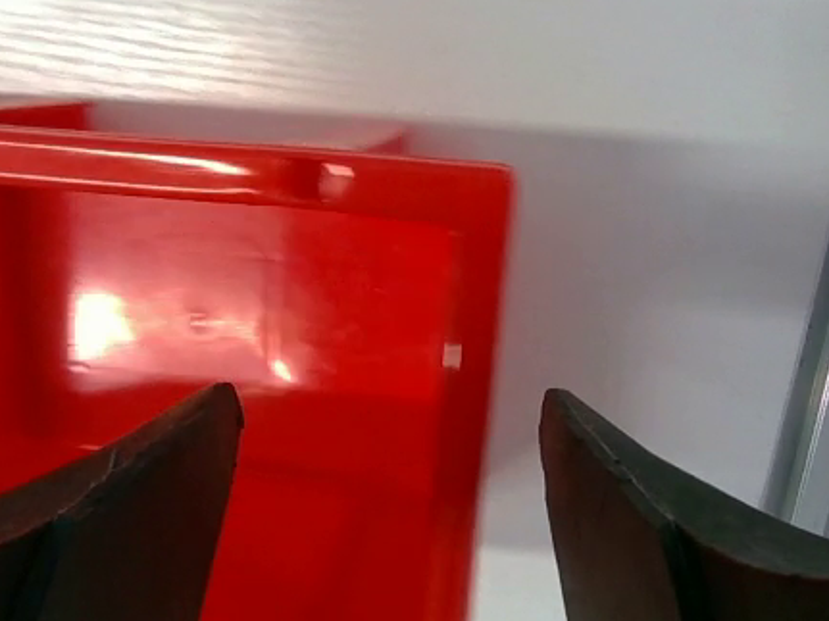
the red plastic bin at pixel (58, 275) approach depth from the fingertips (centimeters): 7.0
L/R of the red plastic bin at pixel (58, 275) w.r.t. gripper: left
